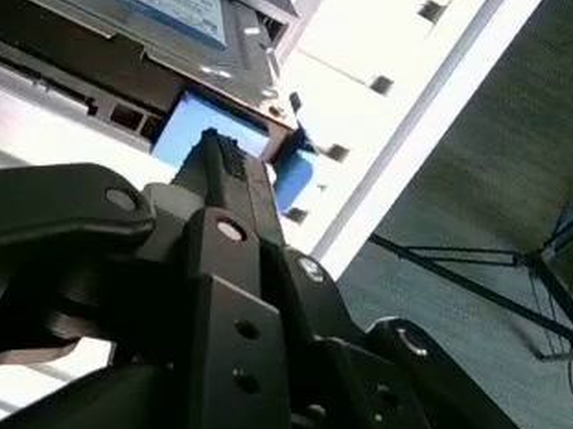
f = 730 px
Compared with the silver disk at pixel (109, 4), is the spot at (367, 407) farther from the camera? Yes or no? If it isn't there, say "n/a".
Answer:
No
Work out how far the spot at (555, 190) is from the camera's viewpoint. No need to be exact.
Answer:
54 inches
